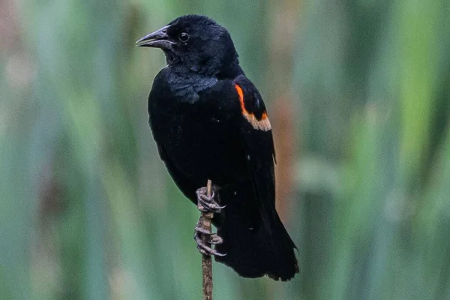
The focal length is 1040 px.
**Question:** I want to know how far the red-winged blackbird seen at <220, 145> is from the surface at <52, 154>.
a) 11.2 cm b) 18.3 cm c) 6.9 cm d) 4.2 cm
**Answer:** a

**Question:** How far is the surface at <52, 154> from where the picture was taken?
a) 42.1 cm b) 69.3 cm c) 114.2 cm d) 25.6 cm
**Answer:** b

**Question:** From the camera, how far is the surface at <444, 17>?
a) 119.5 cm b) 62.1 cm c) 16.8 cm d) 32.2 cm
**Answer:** b

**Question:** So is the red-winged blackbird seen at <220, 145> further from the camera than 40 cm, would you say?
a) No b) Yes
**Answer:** b

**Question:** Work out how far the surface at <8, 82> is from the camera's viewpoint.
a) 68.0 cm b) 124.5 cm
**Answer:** a

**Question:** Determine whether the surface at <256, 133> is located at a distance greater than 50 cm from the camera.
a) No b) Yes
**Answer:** b

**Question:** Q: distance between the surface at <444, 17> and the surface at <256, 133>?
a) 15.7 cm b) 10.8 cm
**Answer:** a

